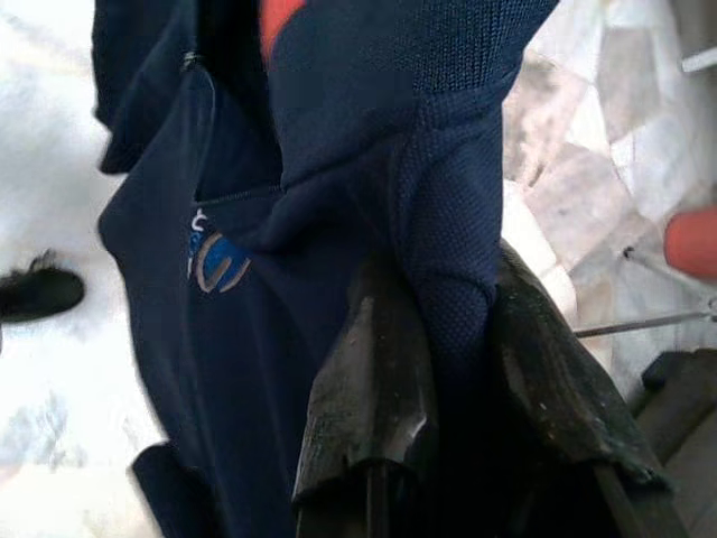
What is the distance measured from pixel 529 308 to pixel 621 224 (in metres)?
1.314

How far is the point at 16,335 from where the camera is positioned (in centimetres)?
65.7

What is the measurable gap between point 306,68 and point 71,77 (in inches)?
29.66

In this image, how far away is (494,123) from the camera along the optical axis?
0.070 meters

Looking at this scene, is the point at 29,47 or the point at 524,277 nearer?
the point at 524,277

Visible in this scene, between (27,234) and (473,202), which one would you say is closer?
(473,202)

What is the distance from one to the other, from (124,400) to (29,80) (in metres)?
0.504

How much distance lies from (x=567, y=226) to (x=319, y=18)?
3.723 feet

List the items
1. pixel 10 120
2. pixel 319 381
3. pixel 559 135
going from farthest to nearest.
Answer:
pixel 559 135 → pixel 10 120 → pixel 319 381

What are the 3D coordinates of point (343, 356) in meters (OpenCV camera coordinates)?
(-0.002, 0.013, 0.061)

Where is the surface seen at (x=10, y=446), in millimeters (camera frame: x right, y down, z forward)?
(-516, 271, 660)

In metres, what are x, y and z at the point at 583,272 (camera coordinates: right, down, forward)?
(0.558, 0.026, 1.136)

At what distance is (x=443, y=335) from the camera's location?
6.5cm

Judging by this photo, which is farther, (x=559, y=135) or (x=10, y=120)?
(x=559, y=135)

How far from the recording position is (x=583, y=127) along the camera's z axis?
44.23 inches

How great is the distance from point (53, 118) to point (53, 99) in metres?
0.028

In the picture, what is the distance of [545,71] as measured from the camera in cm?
106.6

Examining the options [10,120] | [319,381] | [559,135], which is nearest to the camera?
[319,381]

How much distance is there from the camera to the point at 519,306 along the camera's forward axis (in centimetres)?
6.3

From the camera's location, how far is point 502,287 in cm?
6.6

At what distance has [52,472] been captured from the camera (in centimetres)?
68.3

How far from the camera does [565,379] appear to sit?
57 mm

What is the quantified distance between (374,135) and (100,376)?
0.777 metres
